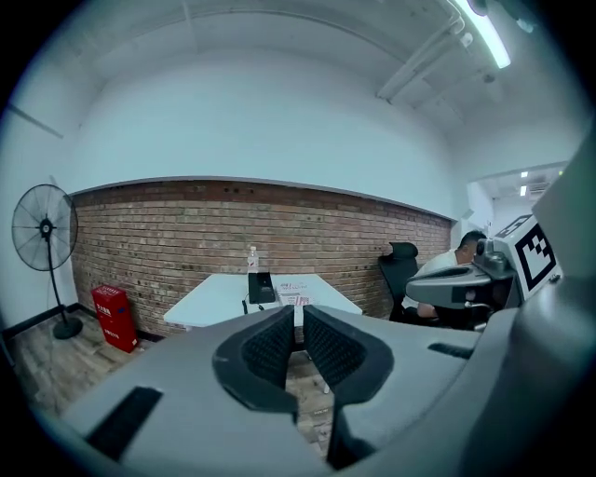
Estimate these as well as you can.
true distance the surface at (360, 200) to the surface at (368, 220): 20 centimetres
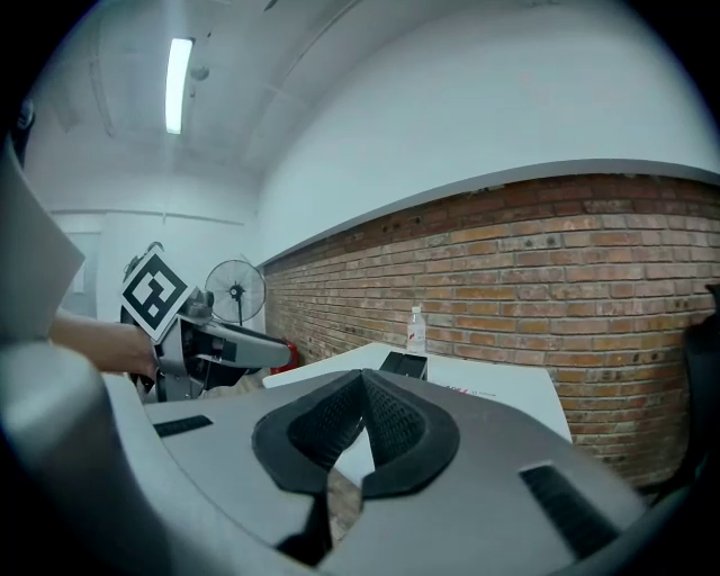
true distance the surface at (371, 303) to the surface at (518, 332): 71 centimetres
